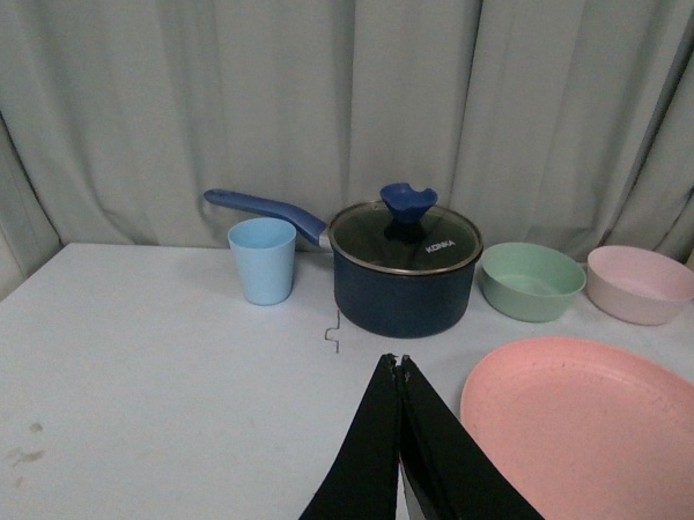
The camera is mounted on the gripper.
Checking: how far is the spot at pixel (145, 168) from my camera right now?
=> 57.1 centimeters
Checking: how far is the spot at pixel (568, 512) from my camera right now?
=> 33.4 centimeters
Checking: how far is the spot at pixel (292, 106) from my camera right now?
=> 52.3 centimeters
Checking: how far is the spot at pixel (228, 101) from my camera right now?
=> 51.6 centimeters
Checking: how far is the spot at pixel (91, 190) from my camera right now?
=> 60.2 centimeters
